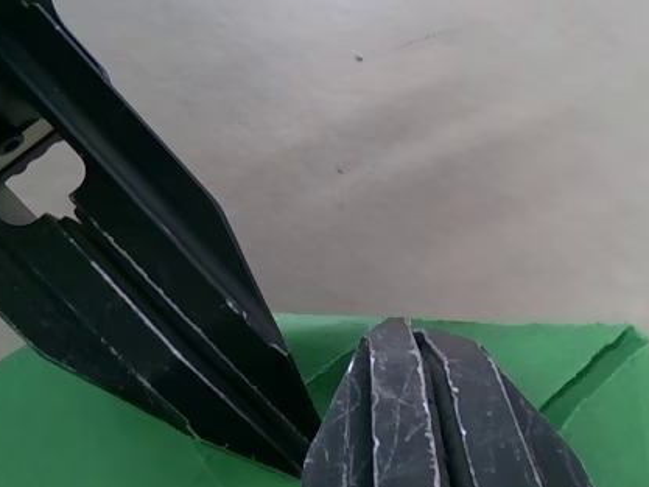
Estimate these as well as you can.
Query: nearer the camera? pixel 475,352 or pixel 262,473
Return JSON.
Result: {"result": "pixel 475,352"}
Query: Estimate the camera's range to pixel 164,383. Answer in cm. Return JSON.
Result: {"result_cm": 9.9}
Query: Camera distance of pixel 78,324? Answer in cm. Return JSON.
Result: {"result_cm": 9.9}
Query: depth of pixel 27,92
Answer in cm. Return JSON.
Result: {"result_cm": 10.0}
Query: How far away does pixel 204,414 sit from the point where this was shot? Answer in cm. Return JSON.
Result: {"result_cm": 9.9}
